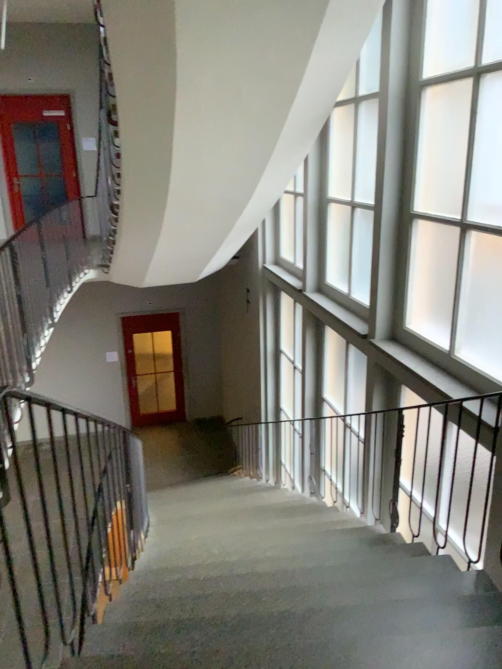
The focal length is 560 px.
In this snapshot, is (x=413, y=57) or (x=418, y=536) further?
(x=413, y=57)

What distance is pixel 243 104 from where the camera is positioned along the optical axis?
3.61 meters

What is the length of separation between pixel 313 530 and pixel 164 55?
3133 mm

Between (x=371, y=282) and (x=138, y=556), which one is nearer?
(x=138, y=556)

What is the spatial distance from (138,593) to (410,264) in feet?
9.32

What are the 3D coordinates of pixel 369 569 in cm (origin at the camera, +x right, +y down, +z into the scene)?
(57, 115, 265)

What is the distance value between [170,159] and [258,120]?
75 centimetres

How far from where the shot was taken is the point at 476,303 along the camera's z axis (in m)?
3.22

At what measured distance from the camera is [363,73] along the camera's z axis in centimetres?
376

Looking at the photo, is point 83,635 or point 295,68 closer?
point 83,635

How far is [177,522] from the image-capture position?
436cm

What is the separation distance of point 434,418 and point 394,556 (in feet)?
2.45

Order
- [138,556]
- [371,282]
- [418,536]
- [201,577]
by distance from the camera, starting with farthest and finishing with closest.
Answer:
[371,282] > [138,556] > [418,536] > [201,577]

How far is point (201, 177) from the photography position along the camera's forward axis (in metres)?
4.53

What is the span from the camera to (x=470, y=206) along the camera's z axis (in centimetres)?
316

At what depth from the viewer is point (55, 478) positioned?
180cm

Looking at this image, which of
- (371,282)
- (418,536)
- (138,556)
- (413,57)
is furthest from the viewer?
(371,282)

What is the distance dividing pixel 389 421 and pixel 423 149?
73.9 inches

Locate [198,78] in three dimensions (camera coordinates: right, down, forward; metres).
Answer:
(-0.31, -1.48, 3.32)

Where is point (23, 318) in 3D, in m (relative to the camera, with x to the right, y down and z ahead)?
(-1.54, -0.06, 3.78)

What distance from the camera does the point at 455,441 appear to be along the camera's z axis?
2.60 metres

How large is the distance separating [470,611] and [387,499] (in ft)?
5.31

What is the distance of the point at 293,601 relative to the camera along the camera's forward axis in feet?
7.32
